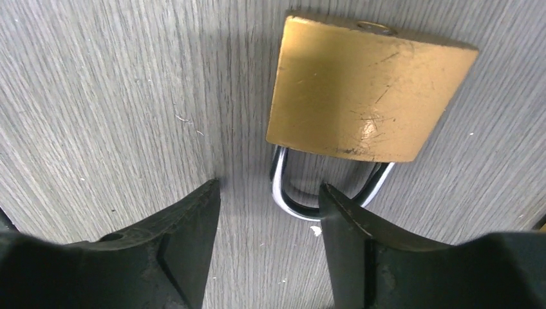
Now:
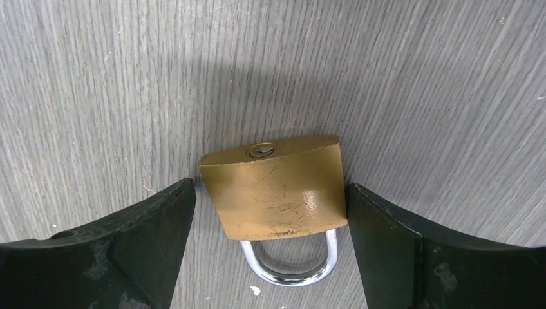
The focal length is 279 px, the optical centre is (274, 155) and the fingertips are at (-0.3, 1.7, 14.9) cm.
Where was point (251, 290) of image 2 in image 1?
[311, 231]
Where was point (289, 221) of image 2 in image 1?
[362, 136]
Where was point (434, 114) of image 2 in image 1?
out of view
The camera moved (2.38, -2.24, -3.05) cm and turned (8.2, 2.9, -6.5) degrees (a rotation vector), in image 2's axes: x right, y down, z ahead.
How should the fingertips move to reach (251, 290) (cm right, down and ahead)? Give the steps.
Same point in image 1: (311, 231)
Lens distortion: small
Corrected for the turn = (311, 231) rotated by (-8.2, -2.9, 6.5) degrees = (287, 279)
Shift in x = 287 - 251 = 36 px
Pixels from centre = 287 - 274 = 13 px
Depth = (focal length * move right - pixels from centre * move ahead) / shift = (279 * 2.38 - 13 * (-3.05)) / 36 = (664.02 - (-39.65)) / 36 = 703.67 / 36 = 19.5 cm
Right of the camera = (x - centre x) * depth / focal length = (251 - 274) * 19.5 / 279 = -1.6 cm
Down from the camera = (y - centre y) * depth / focal length = (290 - 155) * 19.5 / 279 = 9.4 cm
Offset = (right, down, depth) - fingertips = (-1.6, 9.4, 19.5) - (-0.3, 1.7, 14.9) = (-1.3, 7.7, 4.6) cm
Is that point where the fingertips would close? no
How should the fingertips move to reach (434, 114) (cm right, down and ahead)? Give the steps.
Same point in image 1: out of view, so can't triangulate
Estimated depth ≈ 13.0 cm
Right of the camera = (x - centre x) * depth / focal length = (434 - 274) * 13.0 / 279 = 7.5 cm
Down from the camera = (y - centre y) * depth / focal length = (114 - 155) * 13.0 / 279 = -1.9 cm
Offset = (right, down, depth) - fingertips = (7.5, -1.9, 13.0) - (-0.3, 1.7, 14.9) = (7.8, -3.6, -1.9) cm
Is that point where the fingertips would close? no
